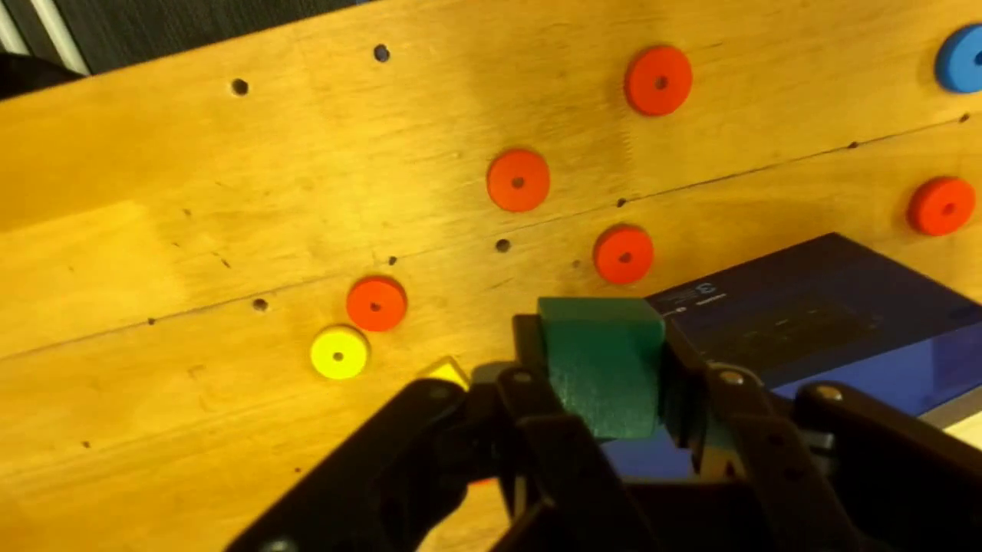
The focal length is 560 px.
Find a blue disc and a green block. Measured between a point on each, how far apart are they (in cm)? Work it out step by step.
Blue disc: at (960, 54), depth ≈ 31.7 cm
Green block: at (601, 332), depth ≈ 14.8 cm
Gap in the image plane ≈ 27.3 cm
Depth gap = 31.7 - 14.8 = 16.9 cm
Total distance = sqrt(gap in the image plane^2 + depth gap^2) = sqrt(27.3^2 + 16.9^2) = 32.1 cm
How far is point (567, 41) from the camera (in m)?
0.31
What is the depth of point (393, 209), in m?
0.34
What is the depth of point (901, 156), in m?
0.35
